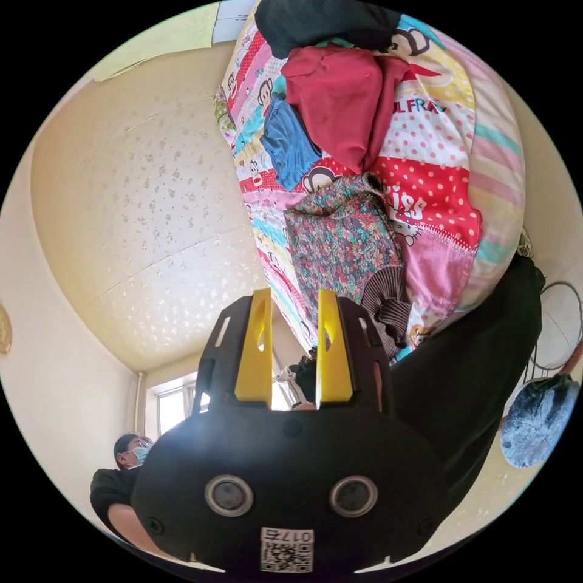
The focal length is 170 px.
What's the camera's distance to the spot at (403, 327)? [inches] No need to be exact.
10
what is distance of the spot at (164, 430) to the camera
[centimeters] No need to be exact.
133
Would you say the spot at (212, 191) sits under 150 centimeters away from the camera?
Yes
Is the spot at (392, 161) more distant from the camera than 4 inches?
Yes
